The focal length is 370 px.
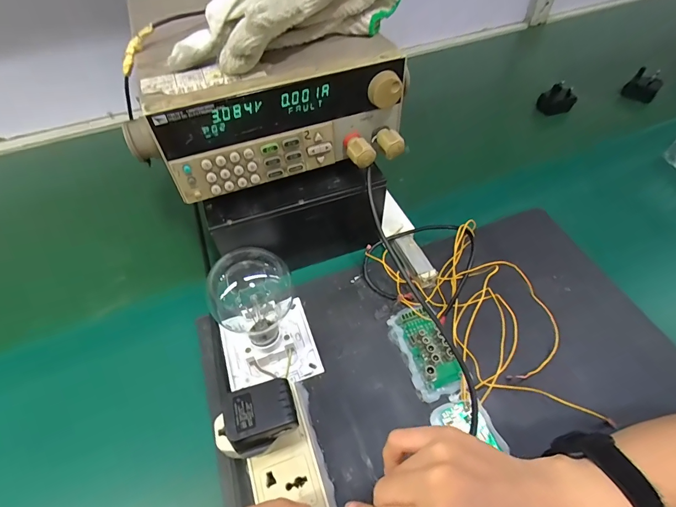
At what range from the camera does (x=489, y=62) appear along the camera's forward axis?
0.80 metres

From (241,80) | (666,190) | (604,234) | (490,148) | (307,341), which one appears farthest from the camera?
(490,148)

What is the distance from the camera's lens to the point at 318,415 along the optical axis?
0.34 meters

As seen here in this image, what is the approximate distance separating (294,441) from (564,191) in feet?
2.15

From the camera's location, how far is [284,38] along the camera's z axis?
0.32m

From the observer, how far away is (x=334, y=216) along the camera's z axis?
1.500 feet

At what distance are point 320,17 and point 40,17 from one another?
49.70 inches

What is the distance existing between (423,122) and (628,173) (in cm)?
53.9

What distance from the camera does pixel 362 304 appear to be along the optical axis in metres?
0.40

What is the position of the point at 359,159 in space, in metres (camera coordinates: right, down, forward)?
(0.020, -0.084, 0.331)

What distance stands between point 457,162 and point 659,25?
44.2 cm

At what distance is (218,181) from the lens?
324 millimetres

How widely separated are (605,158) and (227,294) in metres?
0.62

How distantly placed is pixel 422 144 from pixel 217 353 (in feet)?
2.76

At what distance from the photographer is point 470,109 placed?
2.845 ft

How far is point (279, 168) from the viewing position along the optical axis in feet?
1.10

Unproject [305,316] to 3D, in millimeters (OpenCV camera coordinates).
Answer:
(-35, 67, 393)

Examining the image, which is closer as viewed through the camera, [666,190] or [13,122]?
[666,190]

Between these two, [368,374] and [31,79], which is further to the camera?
[31,79]

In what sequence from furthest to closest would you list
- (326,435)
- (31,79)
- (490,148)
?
(31,79) → (490,148) → (326,435)

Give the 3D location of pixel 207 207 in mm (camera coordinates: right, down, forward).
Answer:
(-126, -44, 357)

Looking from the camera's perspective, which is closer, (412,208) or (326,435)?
(326,435)

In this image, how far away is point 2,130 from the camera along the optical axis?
109.7cm
